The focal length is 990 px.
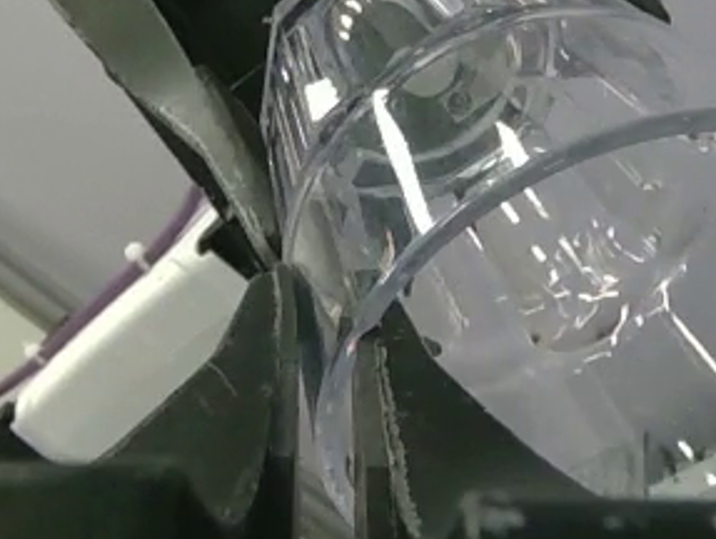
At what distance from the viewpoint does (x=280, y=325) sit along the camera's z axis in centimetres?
11.7

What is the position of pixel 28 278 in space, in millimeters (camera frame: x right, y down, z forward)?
(-296, 7, 883)

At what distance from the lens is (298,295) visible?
135 millimetres

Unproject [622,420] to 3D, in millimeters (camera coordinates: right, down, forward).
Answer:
(45, 25, 171)

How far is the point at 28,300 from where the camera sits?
0.877 metres

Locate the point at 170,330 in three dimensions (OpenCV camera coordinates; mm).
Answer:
(-81, 25, 426)

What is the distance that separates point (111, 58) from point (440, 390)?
152mm

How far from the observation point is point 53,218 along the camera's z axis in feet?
2.743

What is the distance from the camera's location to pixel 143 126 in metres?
0.749

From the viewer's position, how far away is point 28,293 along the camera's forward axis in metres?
0.876

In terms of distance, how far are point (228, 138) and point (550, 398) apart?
0.078m

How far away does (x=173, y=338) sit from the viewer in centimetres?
42.8

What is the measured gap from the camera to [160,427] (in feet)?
0.289

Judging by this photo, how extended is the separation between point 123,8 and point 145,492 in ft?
0.672

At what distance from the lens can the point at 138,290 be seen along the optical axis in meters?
0.427
